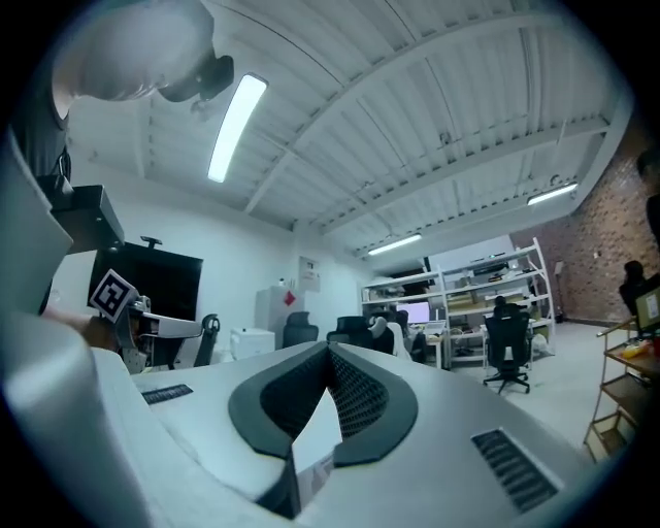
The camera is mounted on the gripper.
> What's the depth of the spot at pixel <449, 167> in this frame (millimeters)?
1979mm.
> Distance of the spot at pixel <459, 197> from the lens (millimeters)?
2710mm.
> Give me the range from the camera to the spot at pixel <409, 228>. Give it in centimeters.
417.4cm.
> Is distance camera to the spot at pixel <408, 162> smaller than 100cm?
No.
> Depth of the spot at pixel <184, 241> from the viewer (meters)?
2.111m.
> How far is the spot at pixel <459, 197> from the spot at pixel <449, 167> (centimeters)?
121.5cm.
